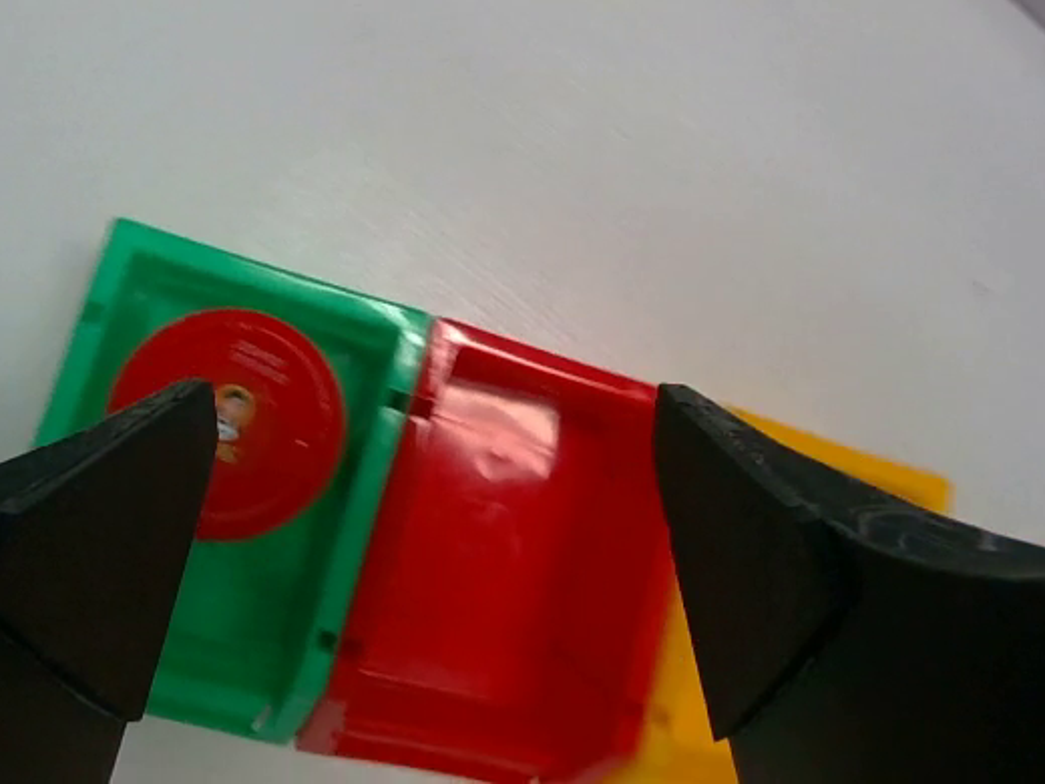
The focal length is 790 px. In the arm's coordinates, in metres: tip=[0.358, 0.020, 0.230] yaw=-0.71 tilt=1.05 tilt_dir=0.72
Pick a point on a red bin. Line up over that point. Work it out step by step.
Red bin: pixel (503, 632)
Spot straight below the gripper: (348, 414)
Error right in the image ≈ 0.079 m
Error up in the image ≈ -0.100 m
Image right, in the arm's axes = (cos(yaw), sin(yaw)) = (cos(-0.71), sin(-0.71)) = (0.758, -0.652)
Image up, in the arm's axes = (-sin(yaw), cos(yaw)) = (0.652, 0.758)
Move = error right · image right + error up · image up = 0.079 · (0.758, -0.652) + (-0.100) · (0.652, 0.758) = (-0.005, -0.127) m
Target = tip + move = (0.358, 0.020) + (-0.005, -0.127) = (0.353, -0.107) m
Length of the move = √((-0.005)² + (-0.127)²) = 0.127 m
Already lined up (within 0.02 m)? 0.127 ≥ 0.02, so no
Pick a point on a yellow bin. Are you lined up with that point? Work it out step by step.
Yellow bin: pixel (678, 752)
Spot straight below the gripper: (348, 414)
Error right in the image ≈ 0.127 m
Error up in the image ≈ -0.129 m
Image right, in the arm's axes = (cos(yaw), sin(yaw)) = (cos(-0.71), sin(-0.71)) = (0.758, -0.652)
Image up, in the arm's axes = (-sin(yaw), cos(yaw)) = (0.652, 0.758)
Move = error right · image right + error up · image up = 0.127 · (0.758, -0.652) + (-0.129) · (0.652, 0.758) = (0.012, -0.181) m
Target = tip + move = (0.358, 0.020) + (0.012, -0.181) = (0.370, -0.161) m
Length of the move = √(0.012² + (-0.181)²) = 0.181 m
Lined up (within 0.02 m)? 0.181 ≥ 0.02, so no
